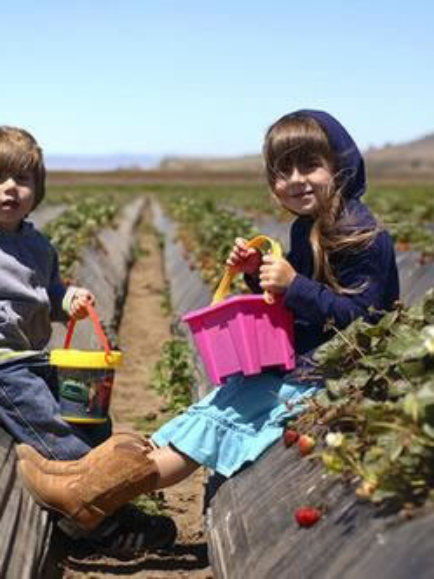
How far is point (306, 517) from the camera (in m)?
3.236
